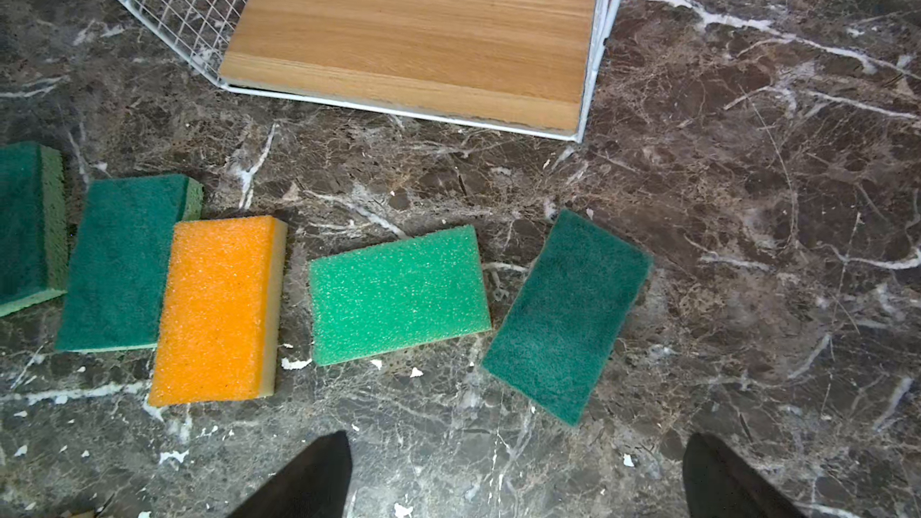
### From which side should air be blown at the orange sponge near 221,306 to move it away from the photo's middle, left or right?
Right

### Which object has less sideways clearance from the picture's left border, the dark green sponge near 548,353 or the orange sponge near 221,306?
The orange sponge

